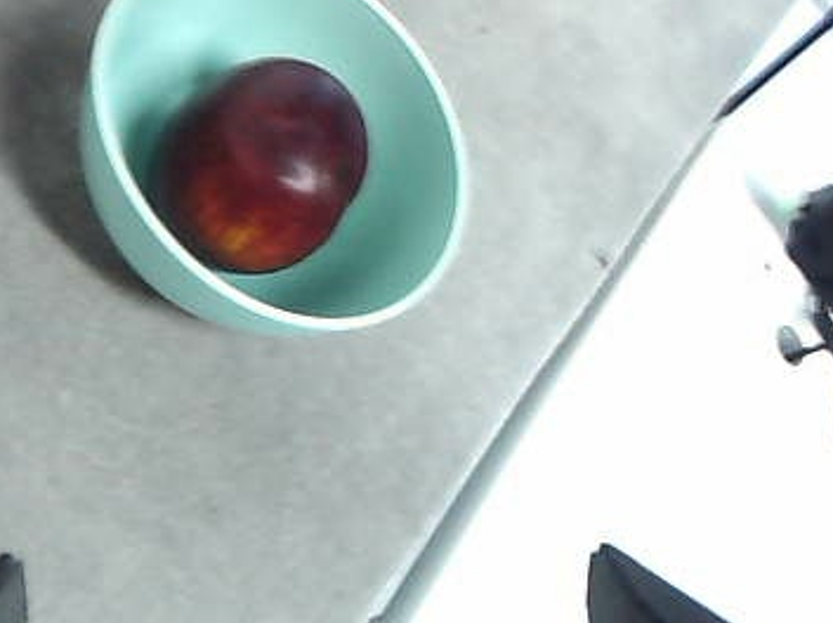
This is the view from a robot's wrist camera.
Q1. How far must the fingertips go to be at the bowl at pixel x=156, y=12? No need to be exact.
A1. 0.23 metres

